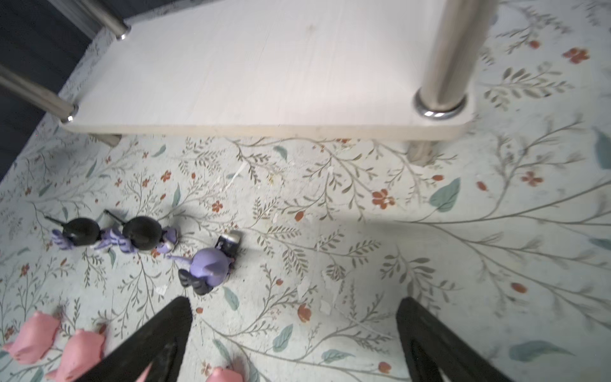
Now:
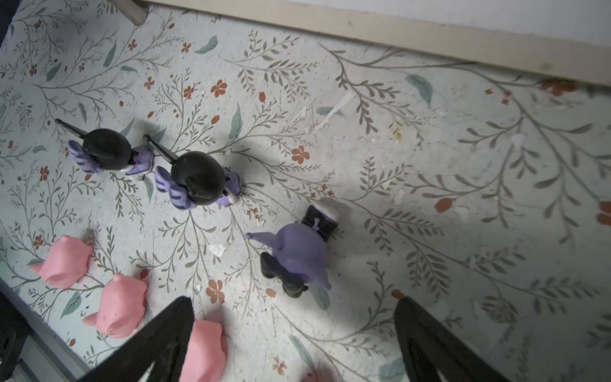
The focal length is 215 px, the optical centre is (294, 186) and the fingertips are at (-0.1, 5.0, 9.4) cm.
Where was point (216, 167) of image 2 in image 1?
[153, 222]
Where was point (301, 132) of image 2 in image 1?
[217, 192]
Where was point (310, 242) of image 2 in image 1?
[212, 254]
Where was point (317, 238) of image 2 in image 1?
[220, 253]
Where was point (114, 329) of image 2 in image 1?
[71, 375]
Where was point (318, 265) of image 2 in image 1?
[217, 269]
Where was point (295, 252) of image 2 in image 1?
[199, 262]
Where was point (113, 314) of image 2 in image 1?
[71, 363]
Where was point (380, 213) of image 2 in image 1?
[265, 231]
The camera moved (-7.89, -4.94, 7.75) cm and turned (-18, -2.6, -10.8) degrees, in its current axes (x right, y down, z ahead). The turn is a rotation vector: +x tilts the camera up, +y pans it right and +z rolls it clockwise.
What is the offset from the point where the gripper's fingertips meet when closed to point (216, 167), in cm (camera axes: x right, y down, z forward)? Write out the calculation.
In image 1: (153, 222)
Lens distortion: small
Without the rotation = (153, 222) rotated by (18, 2.6, 10.8) degrees = (167, 128)
Disparity in x = 167 - 216 = -49 px
Pixels from centre = 167 - 294 = -127 px
Depth = (focal length × move right - pixels from centre × move ahead) / disparity = (215 × (-7.89) - (-127) × 7.75) / (-49) = (-1696.35 - (-984.25)) / (-49) = -712.1 / (-49) = 14.5 cm
Right of the camera = (x - centre x) × depth / focal length = (216 - 294) × 14.5 / 215 = -5.3 cm
Down from the camera = (y - centre y) × depth / focal length = (167 - 186) × 14.5 / 215 = -1.3 cm
Offset = (right, down, depth) - fingertips = (-5.3, -1.3, 14.5) - (-0.1, 5.0, 9.4) = (-5.2, -6.3, 5.1) cm
Between the fingers? no
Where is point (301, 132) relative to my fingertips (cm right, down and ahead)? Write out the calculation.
In image 1: (217, 192)
Lens distortion: small
Without the rotation = (217, 192) rotated by (18, 2.6, 10.8) degrees = (231, 109)
Disparity in x = 231 - 301 = -70 px
Pixels from centre = 231 - 294 = -63 px
Depth = (focal length × move right - pixels from centre × move ahead) / disparity = (215 × (-7.89) - (-63) × 7.75) / (-70) = (-1696.35 - (-488.25)) / (-70) = -1208.1 / (-70) = 17.3 cm
Right of the camera ≈ 0.5 cm
Down from the camera ≈ -4.1 cm
Offset = (right, down, depth) - fingertips = (0.5, -4.1, 17.3) - (-0.1, 5.0, 9.4) = (0.6, -9.1, 7.9) cm
Between the fingers? no
